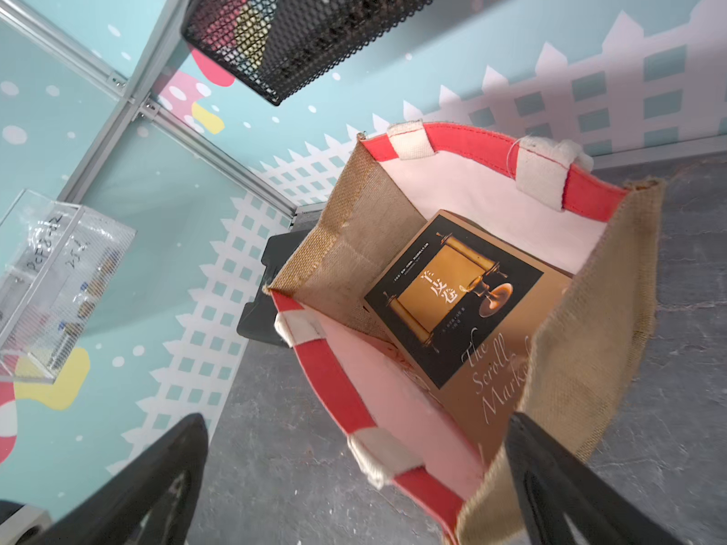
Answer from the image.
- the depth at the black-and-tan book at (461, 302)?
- 12.0 inches
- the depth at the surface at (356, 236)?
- 13.3 inches
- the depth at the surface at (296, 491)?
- 19.4 inches
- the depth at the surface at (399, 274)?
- 14.4 inches
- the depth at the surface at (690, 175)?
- 13.1 inches
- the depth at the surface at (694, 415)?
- 10.7 inches
